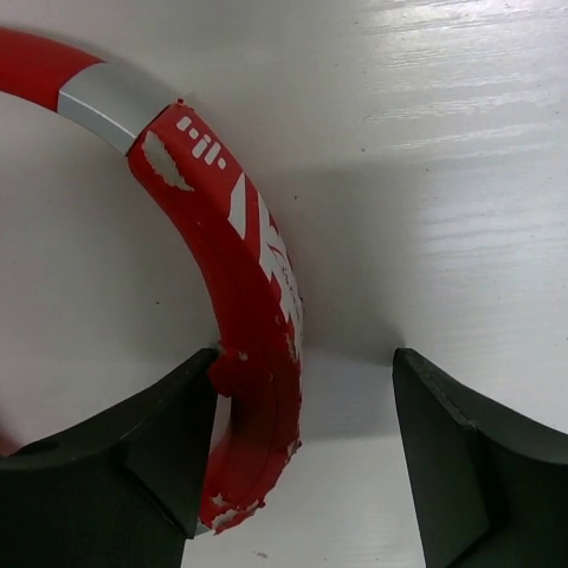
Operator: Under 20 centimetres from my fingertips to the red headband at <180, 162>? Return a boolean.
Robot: true
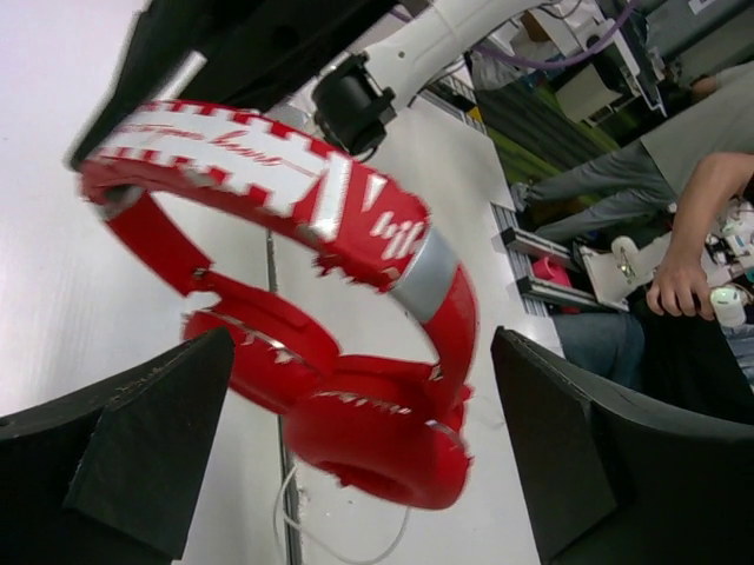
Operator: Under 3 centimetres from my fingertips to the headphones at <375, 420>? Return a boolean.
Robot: false
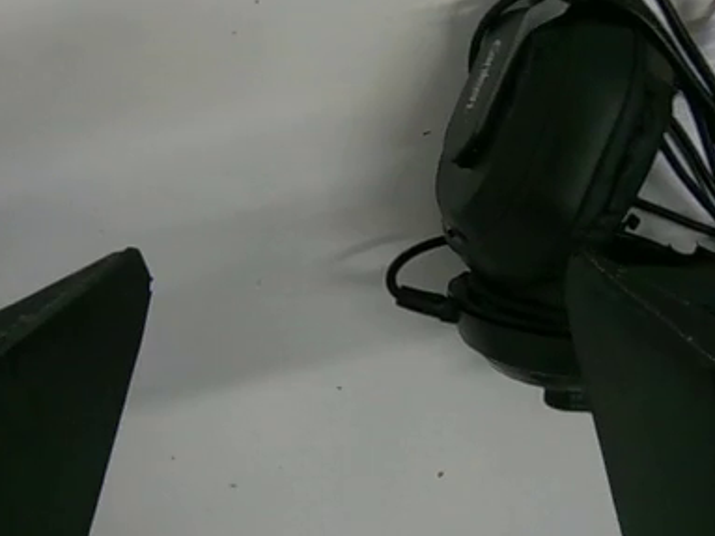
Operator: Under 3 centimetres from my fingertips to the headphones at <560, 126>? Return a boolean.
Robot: false
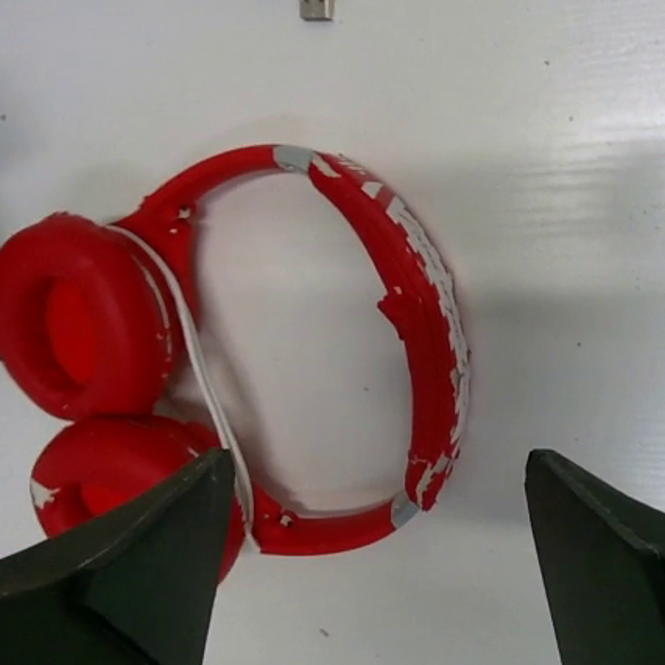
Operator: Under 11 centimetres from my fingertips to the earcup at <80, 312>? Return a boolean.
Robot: false
